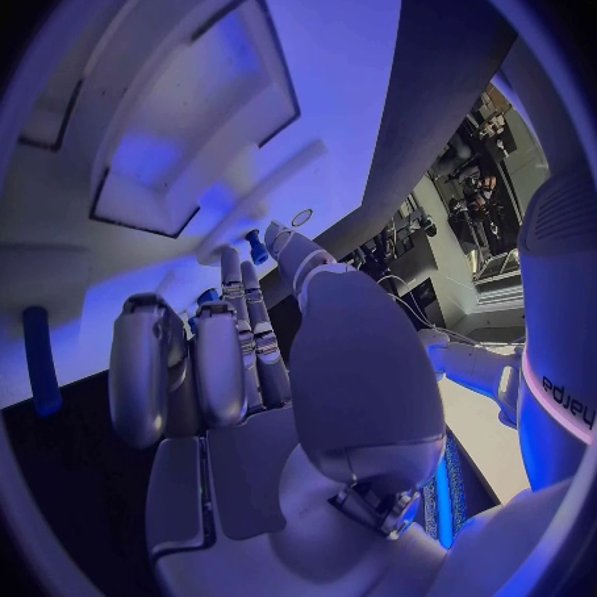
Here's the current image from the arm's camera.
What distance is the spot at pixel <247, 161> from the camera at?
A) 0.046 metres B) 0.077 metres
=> B)
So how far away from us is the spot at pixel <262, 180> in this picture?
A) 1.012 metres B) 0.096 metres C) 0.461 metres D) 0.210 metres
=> B)
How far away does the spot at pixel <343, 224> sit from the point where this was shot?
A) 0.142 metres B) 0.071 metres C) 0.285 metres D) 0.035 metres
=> C)
